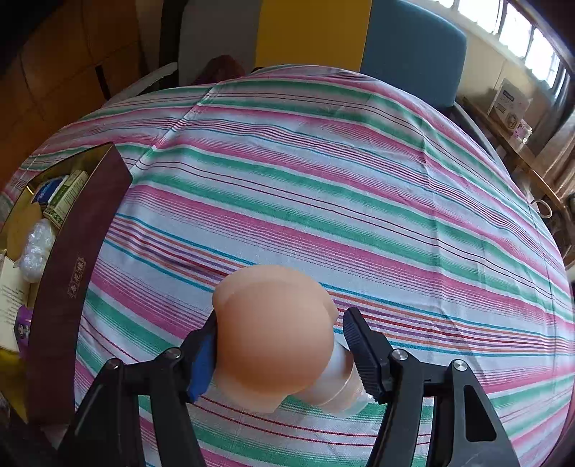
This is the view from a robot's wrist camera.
Out of the peach-coloured bottle at (273,331) and the spot at pixel (400,358), closest to the camera is the spot at pixel (400,358).
From the camera, the striped cloth at (323,180) is more distant than the spot at pixel (437,282) by 0.046 metres.
Looking at the spot at pixel (247,356) and the spot at pixel (367,157), what sits nearer the lens is the spot at pixel (247,356).
The vector from the striped cloth at (323,180) to the spot at pixel (367,157) has a length of 0.077 metres.
Compared with the spot at pixel (296,296), the spot at pixel (247,74) is farther from the lens by 0.514 metres.
Relative to the camera, the spot at pixel (225,290) sits at a depth of 0.105 metres.
The real-world distance between the spot at pixel (437,282) and the peach-coloured bottle at (273,331) is approximately 0.159 metres.
